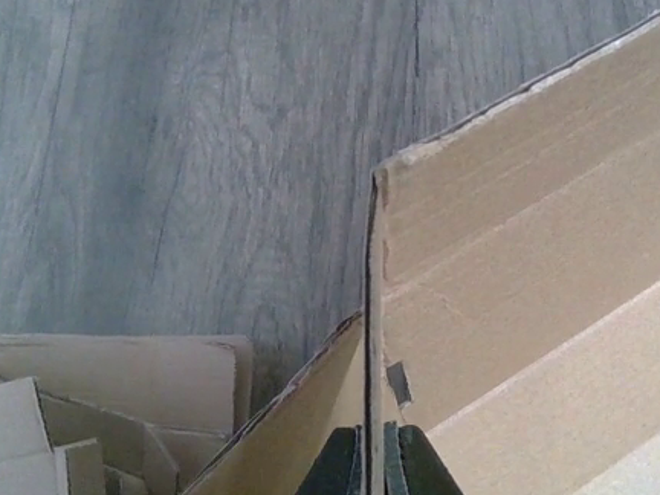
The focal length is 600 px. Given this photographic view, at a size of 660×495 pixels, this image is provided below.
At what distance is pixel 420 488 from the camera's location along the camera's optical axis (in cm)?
6.9

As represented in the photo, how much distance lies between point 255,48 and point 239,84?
2.4 centimetres

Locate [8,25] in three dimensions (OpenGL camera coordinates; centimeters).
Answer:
(-22.0, 15.2, -42.4)

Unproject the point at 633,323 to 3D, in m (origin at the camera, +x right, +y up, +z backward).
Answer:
(0.106, -0.026, -0.200)

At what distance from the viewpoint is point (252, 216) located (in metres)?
0.318

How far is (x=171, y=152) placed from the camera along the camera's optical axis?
0.348 m

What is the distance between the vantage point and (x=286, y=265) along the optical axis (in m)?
0.304

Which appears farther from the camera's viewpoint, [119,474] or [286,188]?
[286,188]

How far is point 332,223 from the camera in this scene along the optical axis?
0.302 m

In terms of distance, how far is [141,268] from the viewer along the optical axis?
333 millimetres

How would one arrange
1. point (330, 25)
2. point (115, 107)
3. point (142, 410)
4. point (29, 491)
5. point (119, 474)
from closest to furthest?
point (29, 491) → point (119, 474) → point (142, 410) → point (330, 25) → point (115, 107)

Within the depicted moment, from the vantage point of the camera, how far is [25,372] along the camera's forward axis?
325 mm

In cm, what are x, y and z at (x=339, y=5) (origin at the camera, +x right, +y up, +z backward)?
(0.6, 13.6, -33.7)

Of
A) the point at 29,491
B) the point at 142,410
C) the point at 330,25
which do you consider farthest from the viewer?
the point at 330,25

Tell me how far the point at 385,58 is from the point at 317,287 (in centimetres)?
12.8

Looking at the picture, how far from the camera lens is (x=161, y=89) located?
1.190 ft

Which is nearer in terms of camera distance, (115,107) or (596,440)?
(596,440)

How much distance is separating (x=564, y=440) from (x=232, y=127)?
234 millimetres

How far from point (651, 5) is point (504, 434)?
0.220 metres

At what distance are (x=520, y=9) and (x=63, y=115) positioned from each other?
0.279 metres

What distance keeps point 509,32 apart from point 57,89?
280mm

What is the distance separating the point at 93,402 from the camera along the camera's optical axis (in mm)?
309

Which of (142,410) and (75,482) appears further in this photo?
(142,410)
